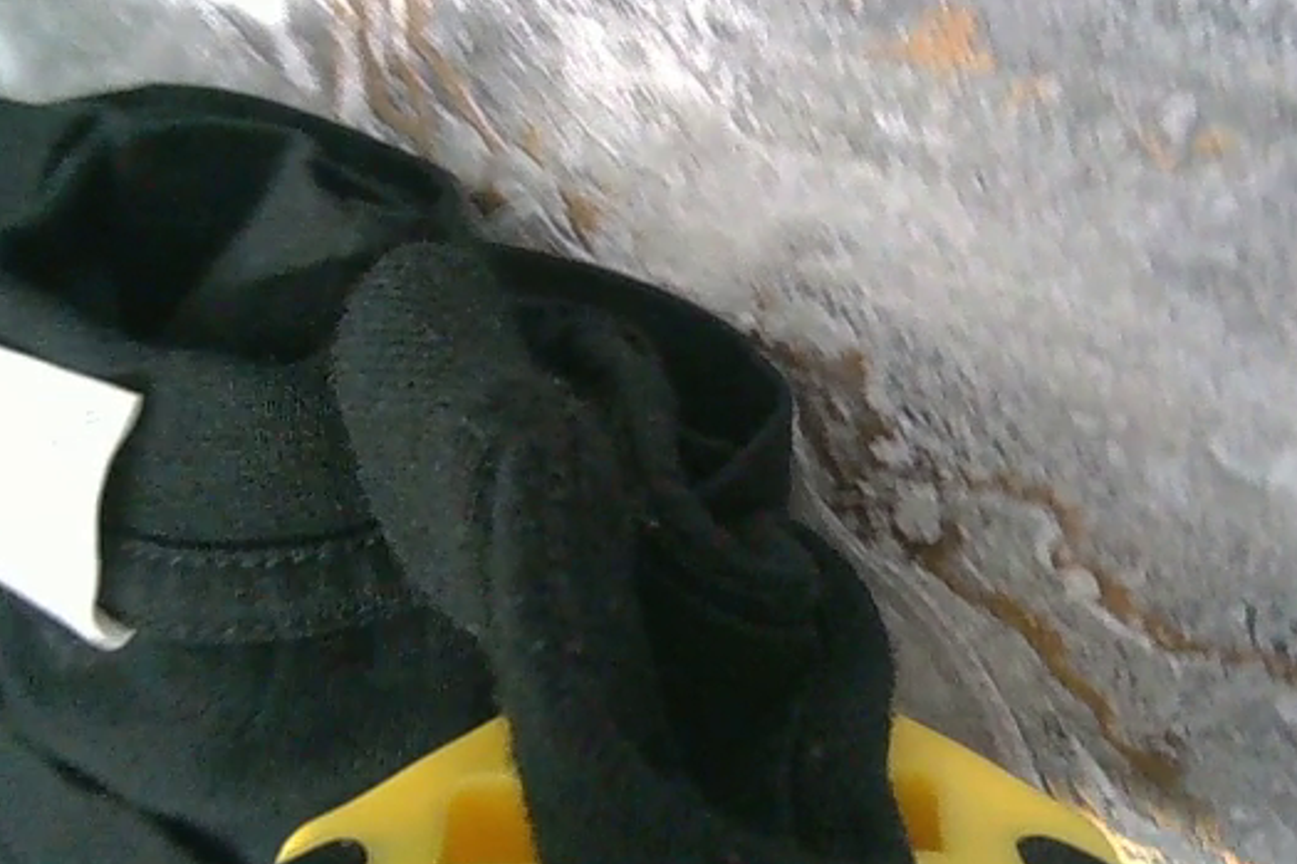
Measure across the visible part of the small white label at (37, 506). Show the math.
Actual size ≈ 2.6 cm
Opposite edges: (34, 605), (42, 363)
Size in pixels = √((42 − 34)² + (605 − 363)²) = 242 px
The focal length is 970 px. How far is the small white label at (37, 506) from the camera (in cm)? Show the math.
Distance = focal length × actual size ÷ size in pixels = 970 × 2.6 ÷ 242 = 10.4 cm
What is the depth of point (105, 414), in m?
0.10
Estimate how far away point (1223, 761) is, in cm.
8.9
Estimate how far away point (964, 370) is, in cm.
9.9
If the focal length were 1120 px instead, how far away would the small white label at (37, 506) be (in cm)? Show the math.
Distance = focal length × actual size ÷ size in pixels = 1120 × 2.6 ÷ 242 = 12.0 cm
